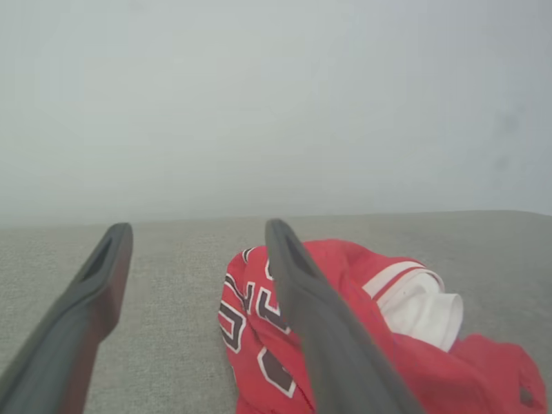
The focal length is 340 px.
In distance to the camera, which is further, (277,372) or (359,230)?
(359,230)

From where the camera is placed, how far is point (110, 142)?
49.9cm

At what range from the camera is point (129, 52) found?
457 millimetres

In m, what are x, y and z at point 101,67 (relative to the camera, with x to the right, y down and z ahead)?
(-0.250, -0.203, 0.451)

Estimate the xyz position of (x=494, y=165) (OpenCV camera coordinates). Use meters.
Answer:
(0.456, -0.088, 0.794)

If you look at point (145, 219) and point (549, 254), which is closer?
point (549, 254)

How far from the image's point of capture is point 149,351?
0.777 feet

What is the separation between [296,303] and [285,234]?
2.2cm

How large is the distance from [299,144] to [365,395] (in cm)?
57.3

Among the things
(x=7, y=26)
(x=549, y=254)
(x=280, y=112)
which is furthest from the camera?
(x=280, y=112)

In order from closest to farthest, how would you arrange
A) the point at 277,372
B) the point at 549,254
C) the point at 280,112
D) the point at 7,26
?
the point at 277,372
the point at 7,26
the point at 549,254
the point at 280,112

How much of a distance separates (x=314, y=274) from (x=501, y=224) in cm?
55.4

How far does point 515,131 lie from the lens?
0.772 m

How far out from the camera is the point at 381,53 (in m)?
0.594

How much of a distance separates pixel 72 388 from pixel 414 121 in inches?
27.90

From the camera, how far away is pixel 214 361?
0.788ft

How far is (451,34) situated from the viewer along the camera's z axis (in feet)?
2.053

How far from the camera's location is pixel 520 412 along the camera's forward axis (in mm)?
213

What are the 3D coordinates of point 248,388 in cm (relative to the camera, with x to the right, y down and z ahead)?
(-1.6, 10.9, 20.2)

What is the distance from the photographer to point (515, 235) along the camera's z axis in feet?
1.677

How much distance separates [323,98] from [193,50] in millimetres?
231

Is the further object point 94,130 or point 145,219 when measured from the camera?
point 145,219

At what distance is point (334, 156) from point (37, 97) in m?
0.499
